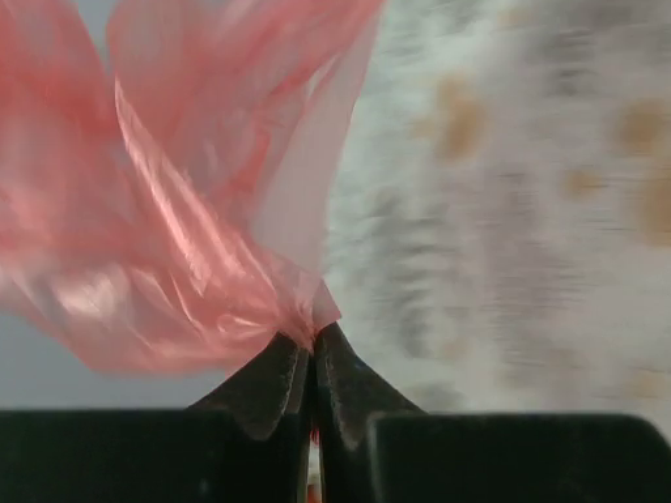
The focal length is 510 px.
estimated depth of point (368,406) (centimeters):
8
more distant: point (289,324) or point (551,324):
point (551,324)
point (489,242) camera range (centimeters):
33
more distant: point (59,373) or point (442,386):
point (59,373)
